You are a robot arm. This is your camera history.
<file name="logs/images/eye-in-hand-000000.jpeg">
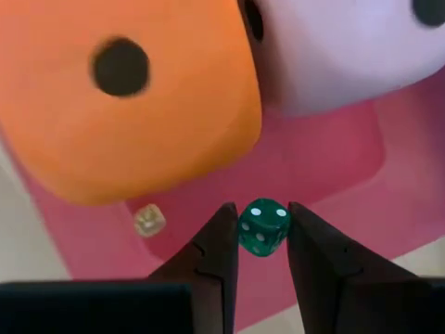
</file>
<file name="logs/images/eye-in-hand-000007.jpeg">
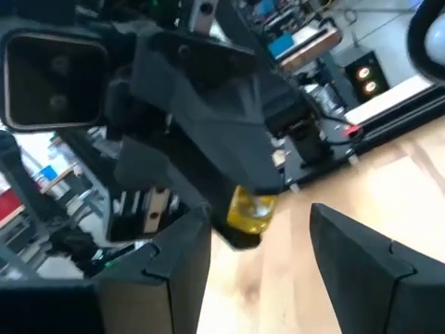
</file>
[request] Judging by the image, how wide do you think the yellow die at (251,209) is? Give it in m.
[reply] 0.015
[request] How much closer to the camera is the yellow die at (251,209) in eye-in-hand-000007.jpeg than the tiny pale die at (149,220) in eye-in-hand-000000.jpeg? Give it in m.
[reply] 0.061
